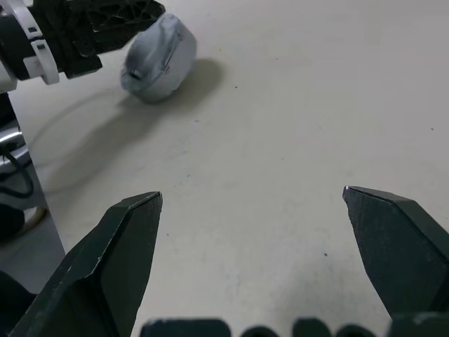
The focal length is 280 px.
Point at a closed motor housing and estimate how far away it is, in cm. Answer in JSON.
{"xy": [156, 57], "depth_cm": 24.9}
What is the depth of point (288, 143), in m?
0.203
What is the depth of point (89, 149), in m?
0.265
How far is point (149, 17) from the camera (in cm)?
24.2
